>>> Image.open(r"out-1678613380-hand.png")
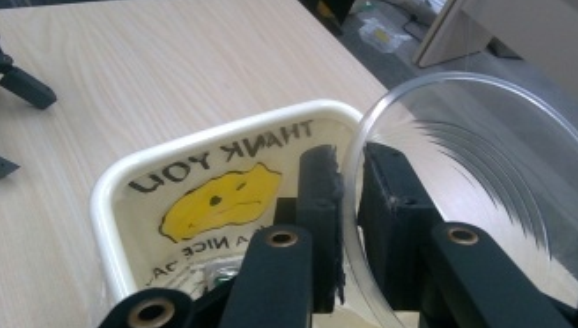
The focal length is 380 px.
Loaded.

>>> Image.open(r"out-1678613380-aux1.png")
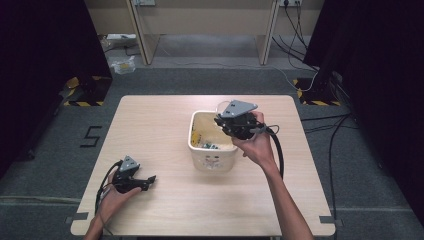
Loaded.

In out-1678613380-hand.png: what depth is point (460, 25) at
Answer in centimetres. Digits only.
162.1
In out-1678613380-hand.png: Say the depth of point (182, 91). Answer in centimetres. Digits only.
41.7
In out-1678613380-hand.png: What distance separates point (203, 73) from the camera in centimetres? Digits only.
44.0
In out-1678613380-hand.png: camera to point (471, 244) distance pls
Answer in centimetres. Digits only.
6.6
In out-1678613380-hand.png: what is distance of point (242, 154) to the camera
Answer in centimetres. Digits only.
22.9
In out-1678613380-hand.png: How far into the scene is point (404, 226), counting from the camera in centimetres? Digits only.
7.5
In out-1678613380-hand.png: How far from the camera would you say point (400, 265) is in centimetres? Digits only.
7.7
